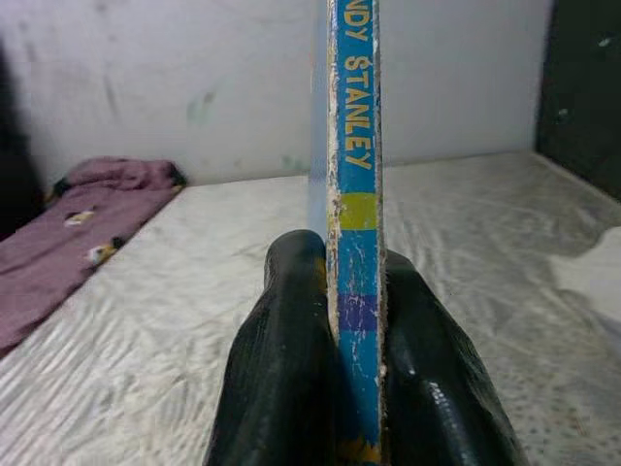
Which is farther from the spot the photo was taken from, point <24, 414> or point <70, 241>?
point <70, 241>
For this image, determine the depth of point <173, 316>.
791 millimeters
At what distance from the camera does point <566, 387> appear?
536 millimeters
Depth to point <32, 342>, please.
784 millimeters
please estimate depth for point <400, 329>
65 millimeters
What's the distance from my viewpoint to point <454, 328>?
68 millimeters
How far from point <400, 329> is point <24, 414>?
774 millimeters
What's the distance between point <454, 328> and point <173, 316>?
799 millimeters
